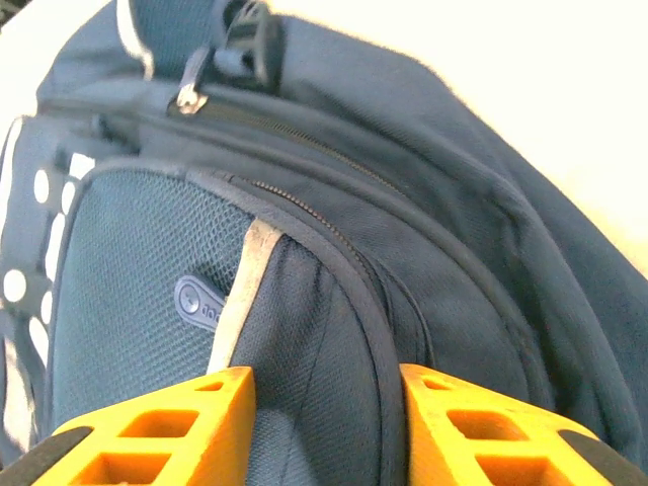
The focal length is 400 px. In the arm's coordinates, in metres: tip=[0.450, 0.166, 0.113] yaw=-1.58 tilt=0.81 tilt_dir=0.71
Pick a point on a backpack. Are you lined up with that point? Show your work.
Backpack: pixel (275, 199)
Where the gripper would land if it went straight down: (330, 392)
Error right in the picture ≈ -0.011 m
Error up in the picture ≈ 0.047 m
Picture right, in the arm's axes = (cos(yaw), sin(yaw)) = (cos(-1.58), sin(-1.58)) = (-0.009, -1.000)
Picture up, in the arm's axes = (-sin(yaw), cos(yaw)) = (1.000, -0.009)
Move = error right · picture right + error up · picture up = -0.011 · (-0.009, -1.000) + 0.047 · (1.000, -0.009) = (0.047, 0.011) m
Goal = tip + move = (0.450, 0.166) + (0.047, 0.011) = (0.497, 0.177) m
Distance to move = √(0.047² + 0.011²) = 0.048 m
Lined up (within 0.02 m)? 0.048 ≥ 0.02, so no
